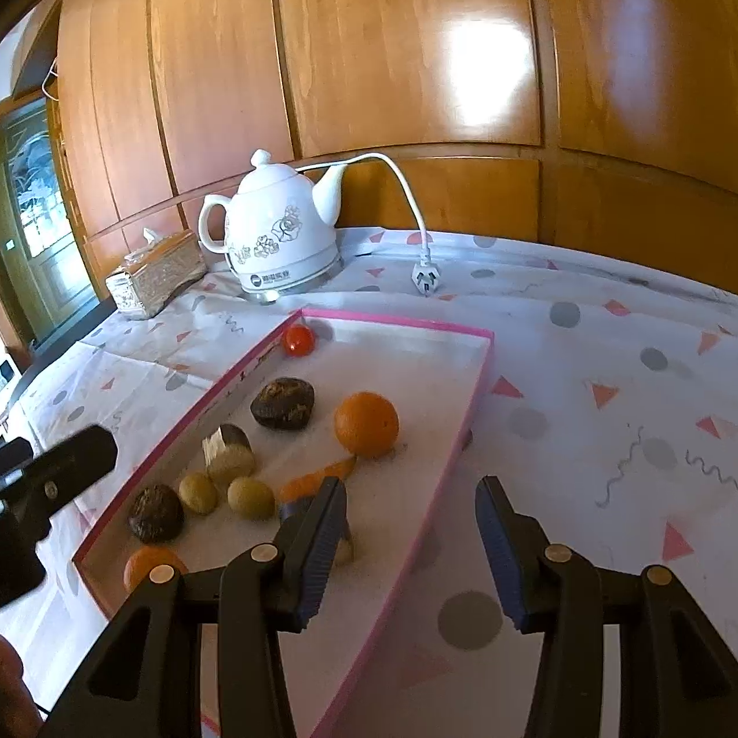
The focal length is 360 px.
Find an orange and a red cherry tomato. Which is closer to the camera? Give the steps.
Orange: pixel (364, 417), depth ≈ 20.2 cm
Red cherry tomato: pixel (300, 339), depth ≈ 30.1 cm
Compare the depths: 20.2 < 30.1
Closer: orange
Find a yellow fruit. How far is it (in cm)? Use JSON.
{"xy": [197, 490], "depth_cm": 18.2}
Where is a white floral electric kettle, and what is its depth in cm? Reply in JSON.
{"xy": [280, 237], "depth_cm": 37.6}
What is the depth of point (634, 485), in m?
0.187
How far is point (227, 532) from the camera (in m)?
0.181
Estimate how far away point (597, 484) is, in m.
0.192
